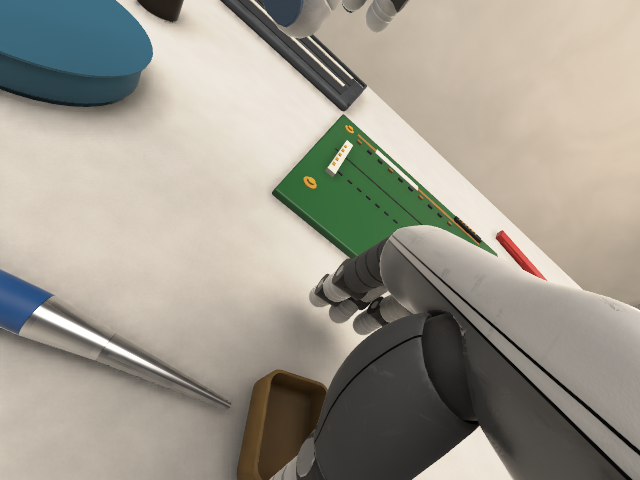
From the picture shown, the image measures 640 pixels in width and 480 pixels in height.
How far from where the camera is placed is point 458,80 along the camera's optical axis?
1.60 metres

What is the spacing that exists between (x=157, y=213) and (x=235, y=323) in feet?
0.40

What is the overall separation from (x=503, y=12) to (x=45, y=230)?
1854 mm

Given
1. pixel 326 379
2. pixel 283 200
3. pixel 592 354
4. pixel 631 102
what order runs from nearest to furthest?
1. pixel 592 354
2. pixel 326 379
3. pixel 283 200
4. pixel 631 102

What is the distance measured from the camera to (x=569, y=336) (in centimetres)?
7.1

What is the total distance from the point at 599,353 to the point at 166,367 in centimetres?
22.0

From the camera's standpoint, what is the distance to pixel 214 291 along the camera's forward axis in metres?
0.27

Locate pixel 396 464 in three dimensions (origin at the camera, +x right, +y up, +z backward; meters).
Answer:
(0.023, -0.068, -0.096)

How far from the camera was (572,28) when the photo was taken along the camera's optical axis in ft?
4.50

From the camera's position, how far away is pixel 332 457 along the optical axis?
0.11 m

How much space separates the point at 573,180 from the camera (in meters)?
1.71

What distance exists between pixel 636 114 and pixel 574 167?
0.31m

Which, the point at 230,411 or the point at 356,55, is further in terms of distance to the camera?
the point at 356,55

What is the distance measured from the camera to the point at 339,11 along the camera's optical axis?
1.58m

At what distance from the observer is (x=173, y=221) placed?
0.944ft

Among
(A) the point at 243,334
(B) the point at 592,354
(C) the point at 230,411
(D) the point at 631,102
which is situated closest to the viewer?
(B) the point at 592,354

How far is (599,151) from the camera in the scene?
1.60m

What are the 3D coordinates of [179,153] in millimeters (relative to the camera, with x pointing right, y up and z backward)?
(-151, 93, -339)

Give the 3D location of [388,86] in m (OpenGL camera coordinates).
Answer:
(0.370, 0.830, -1.707)

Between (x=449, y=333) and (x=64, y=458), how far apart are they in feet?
0.68

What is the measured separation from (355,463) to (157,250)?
0.23 meters

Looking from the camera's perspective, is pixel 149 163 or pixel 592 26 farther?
pixel 592 26

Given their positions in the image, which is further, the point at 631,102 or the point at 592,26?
the point at 631,102
